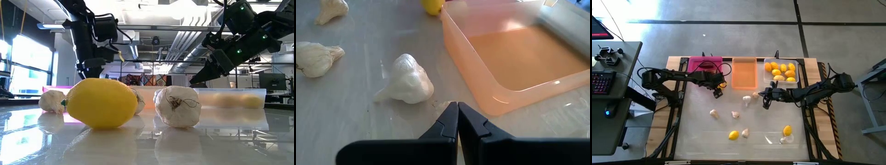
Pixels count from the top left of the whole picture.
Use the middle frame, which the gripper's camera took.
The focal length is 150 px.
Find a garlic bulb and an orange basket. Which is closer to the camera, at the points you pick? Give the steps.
Garlic bulb: at (405, 82), depth ≈ 16.0 cm
Orange basket: at (516, 59), depth ≈ 26.9 cm
Compare the depths: 16.0 < 26.9
Answer: garlic bulb
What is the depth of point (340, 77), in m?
0.209
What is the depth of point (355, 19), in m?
0.302
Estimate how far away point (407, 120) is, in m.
0.181
